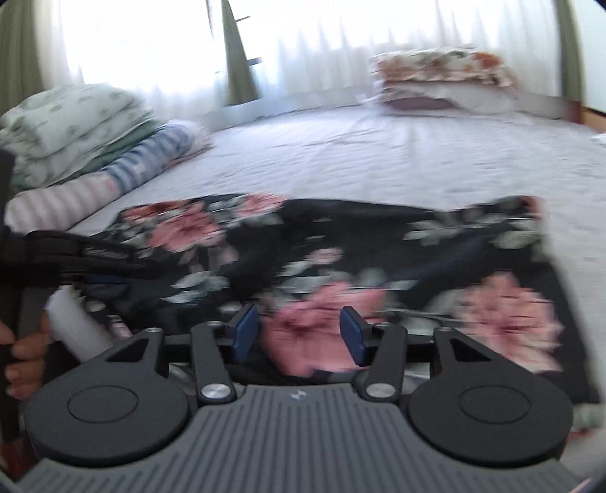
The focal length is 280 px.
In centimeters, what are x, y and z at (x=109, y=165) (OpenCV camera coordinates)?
(-56.9, -22.3, 68.7)

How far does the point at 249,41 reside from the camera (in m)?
1.53

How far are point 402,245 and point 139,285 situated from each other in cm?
26.8

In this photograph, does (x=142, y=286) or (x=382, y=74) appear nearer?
(x=142, y=286)

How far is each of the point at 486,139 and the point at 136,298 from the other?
85.7 centimetres

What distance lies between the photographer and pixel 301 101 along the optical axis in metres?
1.69

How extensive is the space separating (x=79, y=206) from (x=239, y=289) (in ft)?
2.07

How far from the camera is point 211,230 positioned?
0.35 meters

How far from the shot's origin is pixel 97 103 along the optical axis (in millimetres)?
595

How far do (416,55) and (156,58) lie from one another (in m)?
1.29

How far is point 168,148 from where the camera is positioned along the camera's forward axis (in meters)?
0.87

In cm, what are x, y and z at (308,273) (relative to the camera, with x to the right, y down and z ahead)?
(0.7, 2.9, 25.1)

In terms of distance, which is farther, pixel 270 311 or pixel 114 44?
pixel 114 44

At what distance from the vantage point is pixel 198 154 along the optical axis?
1005 millimetres

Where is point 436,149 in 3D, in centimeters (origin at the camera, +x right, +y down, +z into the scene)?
(31.2, -20.8, 57.3)

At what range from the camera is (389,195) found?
38.5 cm

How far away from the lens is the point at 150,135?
848mm

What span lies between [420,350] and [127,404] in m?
0.08

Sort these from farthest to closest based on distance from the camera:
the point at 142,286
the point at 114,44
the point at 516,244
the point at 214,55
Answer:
the point at 214,55
the point at 114,44
the point at 142,286
the point at 516,244

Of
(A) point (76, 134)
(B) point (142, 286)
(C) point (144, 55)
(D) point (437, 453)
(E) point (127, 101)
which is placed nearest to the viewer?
(D) point (437, 453)

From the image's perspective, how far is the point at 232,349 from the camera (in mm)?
87

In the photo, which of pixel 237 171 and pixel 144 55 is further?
pixel 144 55

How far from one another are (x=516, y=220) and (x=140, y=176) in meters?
0.90
